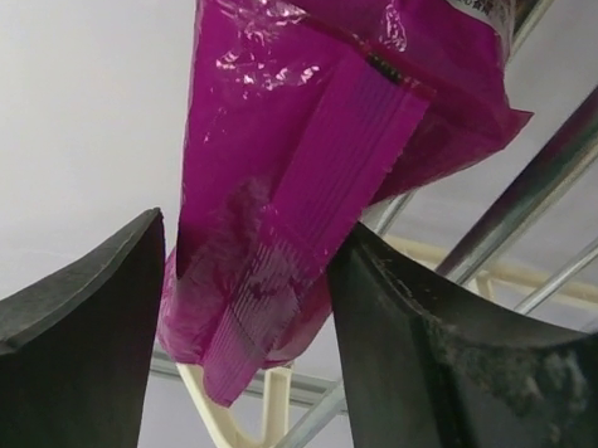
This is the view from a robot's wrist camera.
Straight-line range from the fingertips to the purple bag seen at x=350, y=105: 67 mm.
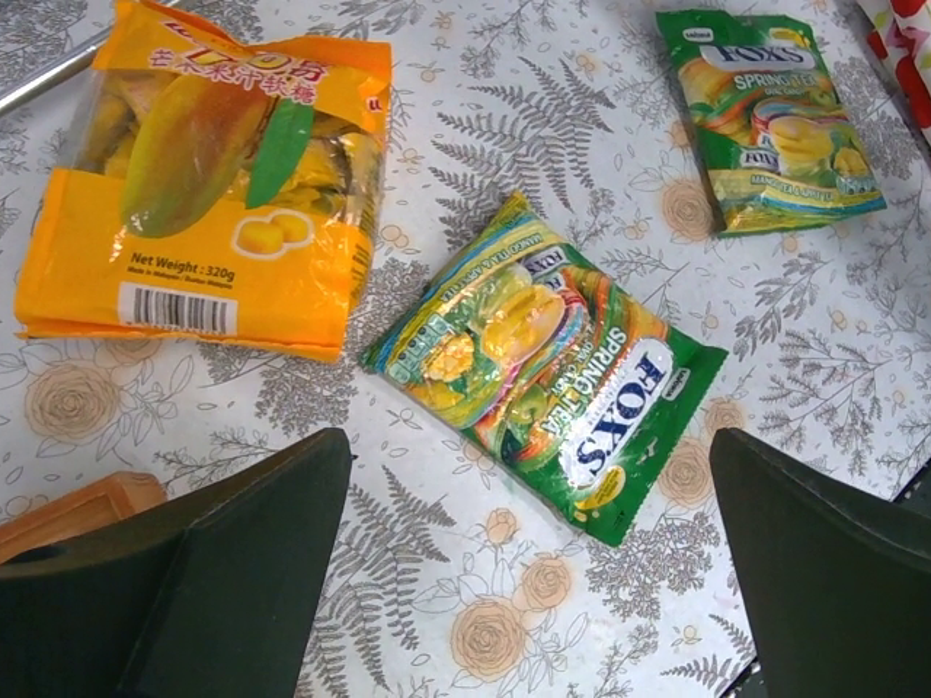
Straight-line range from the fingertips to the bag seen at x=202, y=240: 204 mm.
